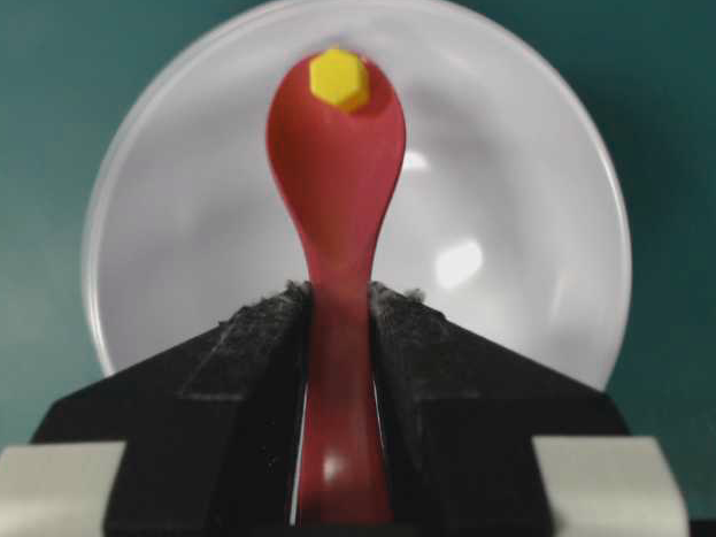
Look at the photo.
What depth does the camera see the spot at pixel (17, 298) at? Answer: 0.299 meters
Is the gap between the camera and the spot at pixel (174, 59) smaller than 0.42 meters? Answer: yes
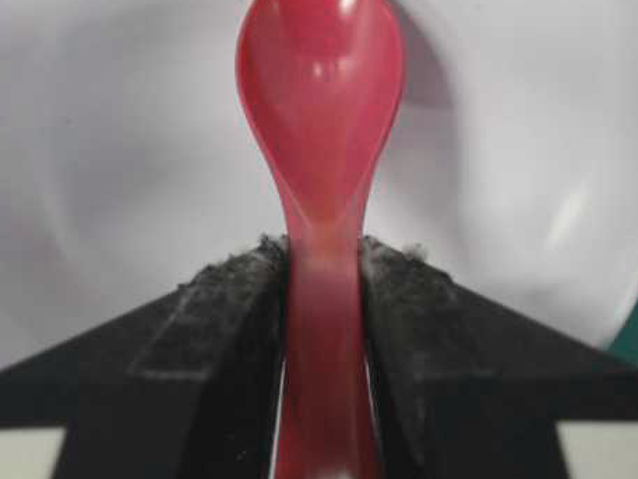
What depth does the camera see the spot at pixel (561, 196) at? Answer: 0.203 meters
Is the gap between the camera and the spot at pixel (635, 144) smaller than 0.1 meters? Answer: no
